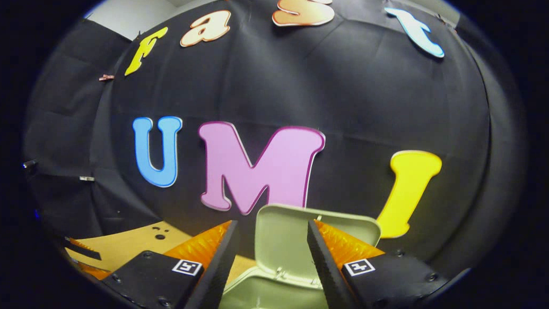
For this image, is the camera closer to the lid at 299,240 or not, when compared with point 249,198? Yes.
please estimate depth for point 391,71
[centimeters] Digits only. 28.4
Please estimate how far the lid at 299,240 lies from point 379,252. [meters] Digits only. 0.169
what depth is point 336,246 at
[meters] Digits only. 0.094
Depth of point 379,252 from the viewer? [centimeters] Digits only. 7.4
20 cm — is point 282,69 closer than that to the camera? No.
